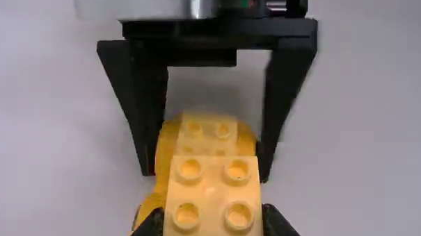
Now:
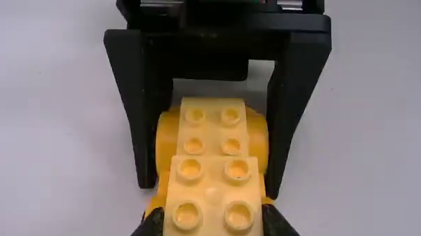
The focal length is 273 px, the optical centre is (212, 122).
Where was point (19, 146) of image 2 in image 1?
[44, 133]
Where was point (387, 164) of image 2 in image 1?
[370, 185]
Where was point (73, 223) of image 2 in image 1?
[87, 205]
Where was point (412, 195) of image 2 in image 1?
[388, 215]
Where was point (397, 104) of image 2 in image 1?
[389, 130]
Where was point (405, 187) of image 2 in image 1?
[383, 206]
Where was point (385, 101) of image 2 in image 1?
[377, 126]
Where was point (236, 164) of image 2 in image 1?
moved
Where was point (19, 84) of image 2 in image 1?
[48, 76]
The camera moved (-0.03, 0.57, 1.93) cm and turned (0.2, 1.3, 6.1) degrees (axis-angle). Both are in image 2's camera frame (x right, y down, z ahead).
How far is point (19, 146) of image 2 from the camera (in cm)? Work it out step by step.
In image 1: (44, 133)
Lens distortion: small
Without the rotation = (44, 133) rotated by (-0.2, -1.3, -6.1) degrees = (38, 153)
Disparity in x = 38 - 19 = 19 px
Pixels from centre = 38 - 212 = -174 px
Depth = (focal length · move right - pixels from centre · move ahead) / disparity = (273 · (-0.03) - (-174) · 1.93) / 19 = (-8.19 - (-335.82)) / 19 = 327.63 / 19 = 17.2 cm
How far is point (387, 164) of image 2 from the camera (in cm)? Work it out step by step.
In image 1: (370, 185)
Lens distortion: small
Without the rotation = (370, 185) rotated by (-0.2, -1.3, -6.1) degrees = (368, 169)
Disparity in x = 368 - 387 = -19 px
Pixels from centre = 368 - 212 = 156 px
Depth = (focal length · move right - pixels from centre · move ahead) / disparity = (273 · (-0.03) - 156 · 1.93) / (-19) = (-8.19 - 301.08) / (-19) = -309.27 / (-19) = 16.3 cm
